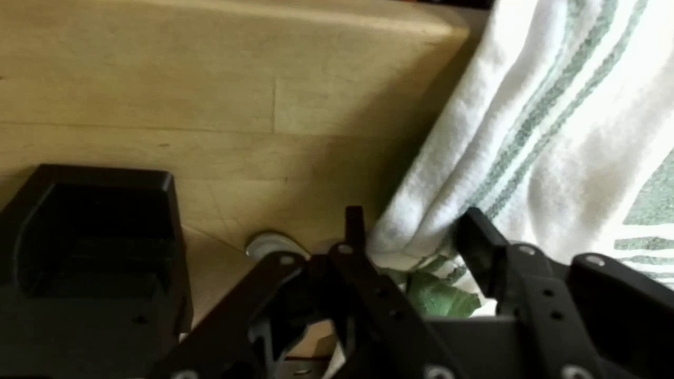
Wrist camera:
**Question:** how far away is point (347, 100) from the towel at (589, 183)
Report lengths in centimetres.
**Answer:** ~10.8 cm

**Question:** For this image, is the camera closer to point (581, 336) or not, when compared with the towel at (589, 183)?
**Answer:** Yes

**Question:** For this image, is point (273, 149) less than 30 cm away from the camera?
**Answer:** Yes

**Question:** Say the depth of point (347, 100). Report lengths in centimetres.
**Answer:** ~14.1 cm

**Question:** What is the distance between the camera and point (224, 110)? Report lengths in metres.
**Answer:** ~0.136 m

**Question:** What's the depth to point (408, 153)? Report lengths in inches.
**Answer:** ~6.4 in

